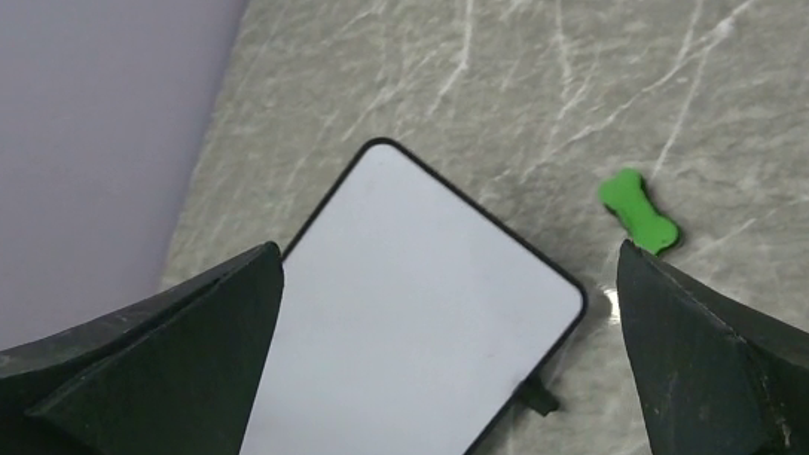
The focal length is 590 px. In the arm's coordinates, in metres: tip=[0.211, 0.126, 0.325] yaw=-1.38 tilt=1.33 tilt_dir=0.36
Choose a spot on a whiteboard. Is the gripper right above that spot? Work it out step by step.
Whiteboard: pixel (420, 312)
Where the gripper would land: (720, 370)
Gap right in the image ≈ -0.192 m
Gap up in the image ≈ 0.044 m
Image right, in the arm's axes = (cos(yaw), sin(yaw)) = (cos(-1.38), sin(-1.38)) = (0.190, -0.982)
Image up, in the arm's axes = (-sin(yaw), cos(yaw)) = (0.982, 0.190)
Move = gap right × image right + gap up × image up = -0.192 × (0.190, -0.982) + 0.044 × (0.982, 0.190) = (0.007, 0.197) m
Target = tip + move = (0.211, 0.126) + (0.007, 0.197) = (0.218, 0.323) m
Length of the move = √(0.007² + 0.197²) = 0.197 m
Lined up (within 0.02 m)? 0.197 ≥ 0.02, so no
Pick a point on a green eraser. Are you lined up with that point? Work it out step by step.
Green eraser: pixel (652, 231)
Where the gripper would land: (720, 370)
Gap right in the image ≈ -0.029 m
Gap up in the image ≈ 0.100 m
Image right, in the arm's axes = (cos(yaw), sin(yaw)) = (cos(-1.38), sin(-1.38)) = (0.190, -0.982)
Image up, in the arm's axes = (-sin(yaw), cos(yaw)) = (0.982, 0.190)
Move = gap right × image right + gap up × image up = -0.029 × (0.190, -0.982) + 0.100 × (0.982, 0.190) = (0.093, 0.047) m
Target = tip + move = (0.211, 0.126) + (0.093, 0.047) = (0.304, 0.173) m
Length of the move = √(0.093² + 0.047²) = 0.104 m
Lined up (within 0.02 m)? 0.104 ≥ 0.02, so no
